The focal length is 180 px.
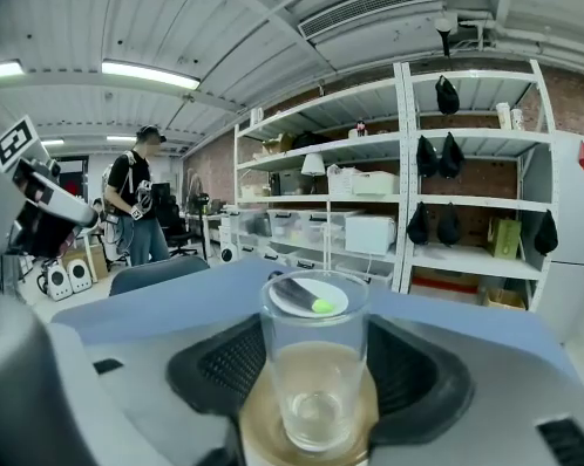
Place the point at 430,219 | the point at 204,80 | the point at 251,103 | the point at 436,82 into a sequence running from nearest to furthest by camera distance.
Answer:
the point at 436,82, the point at 430,219, the point at 204,80, the point at 251,103

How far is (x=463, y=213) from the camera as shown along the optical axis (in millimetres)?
1086

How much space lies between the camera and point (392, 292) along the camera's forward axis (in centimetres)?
32.7

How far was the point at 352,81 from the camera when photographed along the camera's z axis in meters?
1.56

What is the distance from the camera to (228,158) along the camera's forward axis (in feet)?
10.89

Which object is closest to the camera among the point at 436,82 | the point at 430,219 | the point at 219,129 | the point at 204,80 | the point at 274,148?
the point at 436,82

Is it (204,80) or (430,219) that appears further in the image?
(204,80)

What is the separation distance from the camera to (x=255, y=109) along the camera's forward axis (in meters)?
1.82

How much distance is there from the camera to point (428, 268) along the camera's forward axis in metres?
1.31

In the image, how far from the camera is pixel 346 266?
1.38 metres

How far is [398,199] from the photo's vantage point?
991mm

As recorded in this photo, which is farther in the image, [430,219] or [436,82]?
[430,219]

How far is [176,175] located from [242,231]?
15.239ft

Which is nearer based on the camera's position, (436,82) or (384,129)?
(436,82)

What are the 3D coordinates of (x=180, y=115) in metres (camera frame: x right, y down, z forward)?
(-2.329, -2.315, 2.938)

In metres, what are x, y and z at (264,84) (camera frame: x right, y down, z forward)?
(-0.496, -2.260, 2.251)

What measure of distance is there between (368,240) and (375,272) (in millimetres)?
273

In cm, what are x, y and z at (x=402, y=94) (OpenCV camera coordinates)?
(69.4, -91.8, 82.8)

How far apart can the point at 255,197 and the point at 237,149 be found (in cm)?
70.1

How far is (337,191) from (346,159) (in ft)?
1.84

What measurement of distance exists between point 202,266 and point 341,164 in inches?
68.50

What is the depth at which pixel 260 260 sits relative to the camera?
59.4 cm

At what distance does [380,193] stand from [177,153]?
599.5cm
